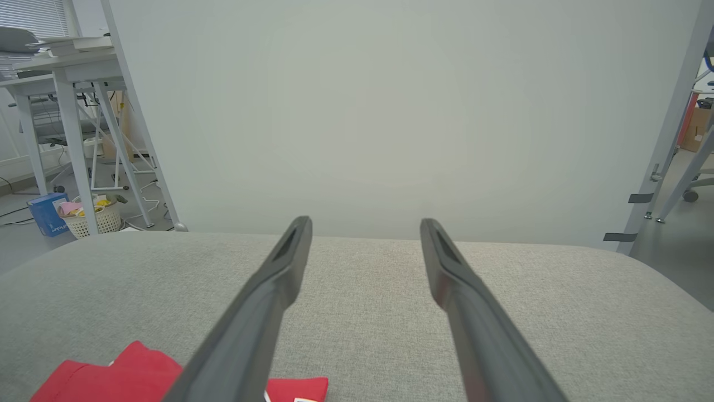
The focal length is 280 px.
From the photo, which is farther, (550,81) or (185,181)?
(185,181)

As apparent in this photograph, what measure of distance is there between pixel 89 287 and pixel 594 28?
35.24 inches

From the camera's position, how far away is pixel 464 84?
0.53 meters

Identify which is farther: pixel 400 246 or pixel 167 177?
pixel 167 177

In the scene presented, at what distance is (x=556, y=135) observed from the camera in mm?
526

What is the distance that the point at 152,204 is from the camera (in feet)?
5.64

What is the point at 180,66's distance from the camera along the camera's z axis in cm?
63.6

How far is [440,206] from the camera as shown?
0.64 metres

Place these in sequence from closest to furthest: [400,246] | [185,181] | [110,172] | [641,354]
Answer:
1. [641,354]
2. [400,246]
3. [185,181]
4. [110,172]

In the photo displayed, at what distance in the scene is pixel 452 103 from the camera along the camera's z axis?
544 millimetres

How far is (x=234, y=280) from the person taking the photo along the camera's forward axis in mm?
369

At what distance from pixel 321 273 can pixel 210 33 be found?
1.903ft

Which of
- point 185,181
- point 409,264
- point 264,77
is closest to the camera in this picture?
point 409,264

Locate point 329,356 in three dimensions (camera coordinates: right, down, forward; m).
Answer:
(-0.024, 0.149, 0.256)

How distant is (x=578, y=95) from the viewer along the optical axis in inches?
19.35

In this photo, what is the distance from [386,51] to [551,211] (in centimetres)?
48.7

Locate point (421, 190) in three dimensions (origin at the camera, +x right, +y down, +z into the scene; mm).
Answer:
(154, -21, 630)

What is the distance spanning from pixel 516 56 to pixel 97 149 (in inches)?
119.53

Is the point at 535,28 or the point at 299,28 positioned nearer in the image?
the point at 535,28

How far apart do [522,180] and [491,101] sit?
18.1 cm

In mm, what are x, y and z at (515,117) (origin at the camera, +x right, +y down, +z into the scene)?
(314, -160, 529)

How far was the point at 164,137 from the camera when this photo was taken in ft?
2.40

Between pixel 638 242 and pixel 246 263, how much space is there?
2.662 ft
